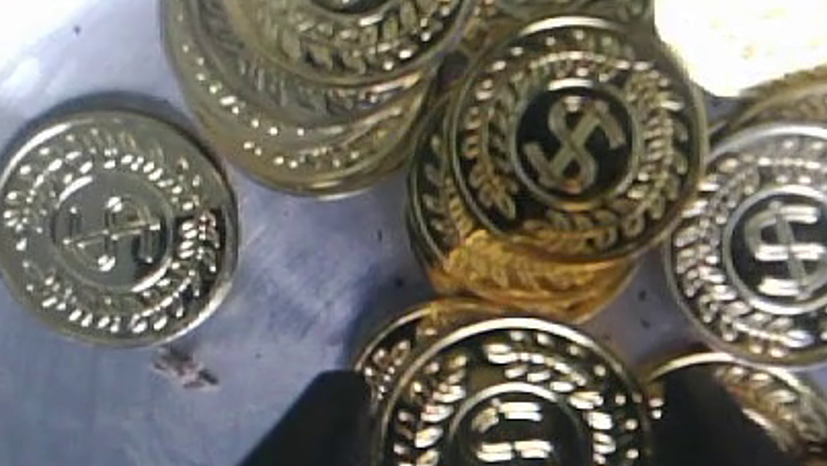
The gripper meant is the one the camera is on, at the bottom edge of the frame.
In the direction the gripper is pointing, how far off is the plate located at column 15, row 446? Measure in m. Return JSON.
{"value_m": 0.026}
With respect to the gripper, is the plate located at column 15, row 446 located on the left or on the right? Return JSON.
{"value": "left"}
